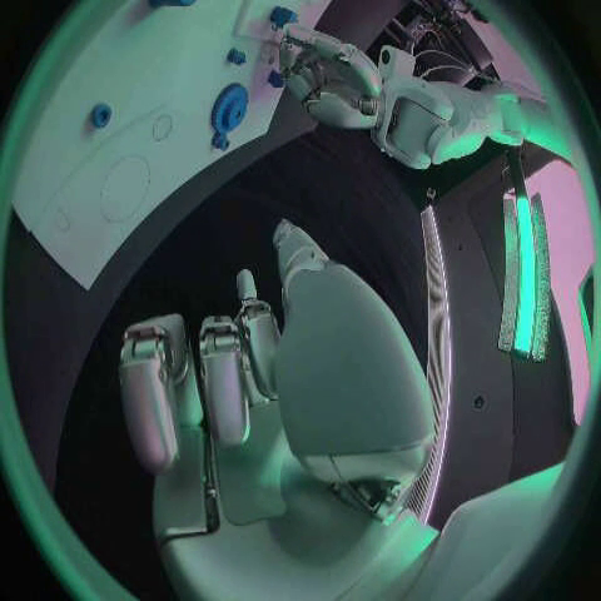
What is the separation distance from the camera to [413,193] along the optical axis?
197.1cm

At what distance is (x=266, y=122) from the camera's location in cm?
26.9

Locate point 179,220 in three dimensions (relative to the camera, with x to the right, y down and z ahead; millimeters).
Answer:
(-213, -117, 251)

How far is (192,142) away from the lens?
153 mm

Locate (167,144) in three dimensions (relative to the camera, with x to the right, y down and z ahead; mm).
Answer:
(-142, -137, 121)

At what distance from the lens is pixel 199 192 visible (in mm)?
262

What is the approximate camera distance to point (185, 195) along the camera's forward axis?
231 millimetres

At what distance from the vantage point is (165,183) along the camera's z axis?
6.20 inches

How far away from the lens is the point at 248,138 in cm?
26.3

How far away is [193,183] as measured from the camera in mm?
232

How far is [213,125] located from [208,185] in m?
0.129

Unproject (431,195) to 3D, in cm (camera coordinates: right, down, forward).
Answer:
(202.9, -125.9, 185.0)

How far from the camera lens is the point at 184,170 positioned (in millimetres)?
176
